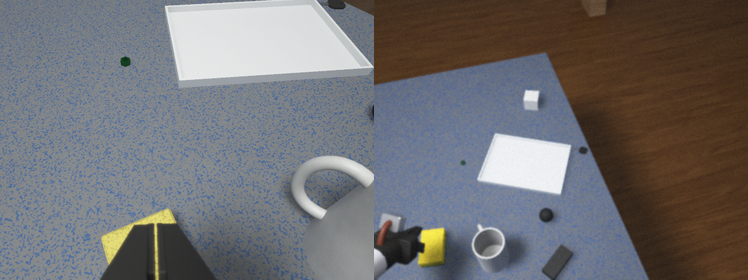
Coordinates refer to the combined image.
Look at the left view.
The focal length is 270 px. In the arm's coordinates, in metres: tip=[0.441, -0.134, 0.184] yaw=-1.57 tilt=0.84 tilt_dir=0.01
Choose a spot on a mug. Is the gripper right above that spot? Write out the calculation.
Mug: at (357, 222)
Spot straight below the gripper: (158, 274)
Offset right in the image ≈ 0.126 m
Offset up in the image ≈ 0.018 m
Image right, in the arm's axes = (cos(yaw), sin(yaw)) = (cos(-1.57), sin(-1.57)) = (0.001, -1.000)
Image up, in the arm's axes = (-sin(yaw), cos(yaw)) = (1.000, 0.001)
Move = offset right × image right + offset up × image up = 0.126 × (0.001, -1.000) + 0.018 × (1.000, 0.001) = (0.018, -0.126) m
Target = tip + move = (0.441, -0.134) + (0.018, -0.126) = (0.459, -0.260) m
Length of the move = √(0.018² + (-0.126)²) = 0.127 m
Lined up (within 0.02 m)? 0.127 ≥ 0.02, so no
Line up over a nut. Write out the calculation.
Nut: at (125, 61)
Spot straight below the gripper: (158, 274)
Offset right in the image ≈ -0.036 m
Offset up in the image ≈ 0.278 m
Image right, in the arm's axes = (cos(yaw), sin(yaw)) = (cos(-1.57), sin(-1.57)) = (0.001, -1.000)
Image up, in the arm's axes = (-sin(yaw), cos(yaw)) = (1.000, 0.001)
Move = offset right × image right + offset up × image up = -0.036 × (0.001, -1.000) + 0.278 × (1.000, 0.001) = (0.278, 0.036) m
Target = tip + move = (0.441, -0.134) + (0.278, 0.036) = (0.719, -0.098) m
Length of the move = √(0.278² + 0.036²) = 0.280 m
Lined up already (within 0.02 m)? 0.280 ≥ 0.02, so no
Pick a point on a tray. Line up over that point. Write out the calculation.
Tray: at (259, 43)
Spot straight below the gripper: (158, 274)
Offset right in the image ≈ 0.161 m
Offset up in the image ≈ 0.307 m
Image right, in the arm's axes = (cos(yaw), sin(yaw)) = (cos(-1.57), sin(-1.57)) = (0.001, -1.000)
Image up, in the arm's axes = (-sin(yaw), cos(yaw)) = (1.000, 0.001)
Move = offset right × image right + offset up × image up = 0.161 × (0.001, -1.000) + 0.307 × (1.000, 0.001) = (0.307, -0.161) m
Target = tip + move = (0.441, -0.134) + (0.307, -0.161) = (0.748, -0.295) m
Length of the move = √(0.307² + (-0.161)²) = 0.347 m
Lined up already (within 0.02 m)? 0.347 ≥ 0.02, so no
